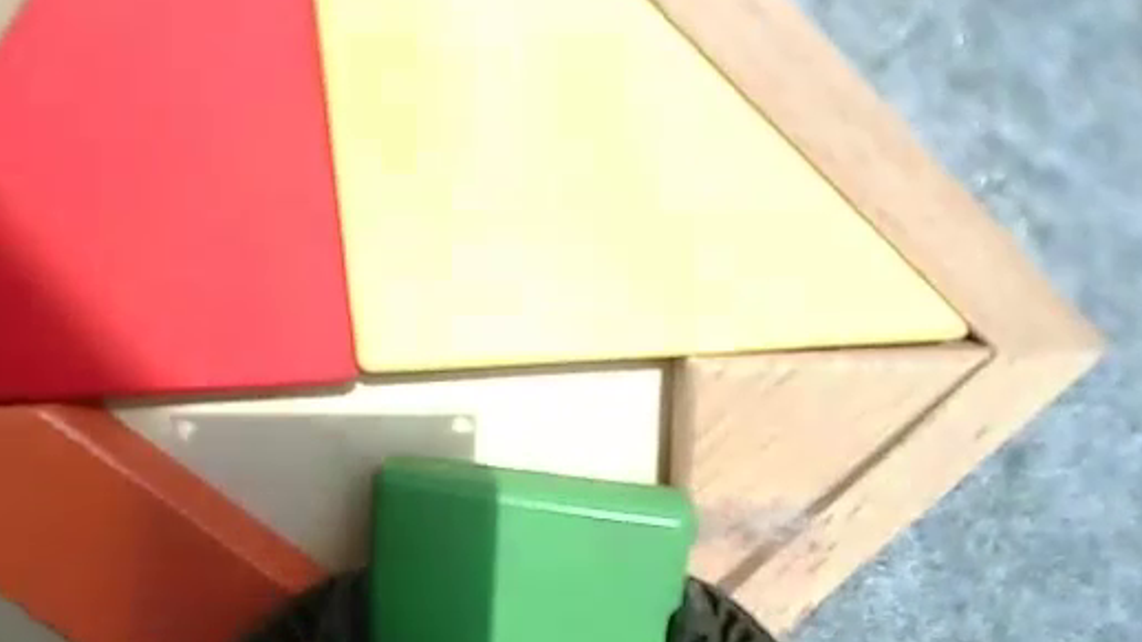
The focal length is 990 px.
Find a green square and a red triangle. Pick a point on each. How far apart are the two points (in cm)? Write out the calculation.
Green square: at (523, 587), depth ≈ 11.1 cm
Red triangle: at (117, 223), depth ≈ 10.6 cm
Difference in the image plane ≈ 5.9 cm
Depth difference = 11.1 - 10.6 = 0.5 cm
Straight-line distance = sqrt(difference in the image plane^2 + depth difference^2) = sqrt(5.9^2 + 0.5^2) = 5.9 cm
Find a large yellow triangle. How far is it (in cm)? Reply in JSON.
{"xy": [563, 190], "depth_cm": 10.5}
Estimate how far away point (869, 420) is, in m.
0.115
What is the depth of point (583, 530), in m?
0.109
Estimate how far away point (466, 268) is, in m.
0.108
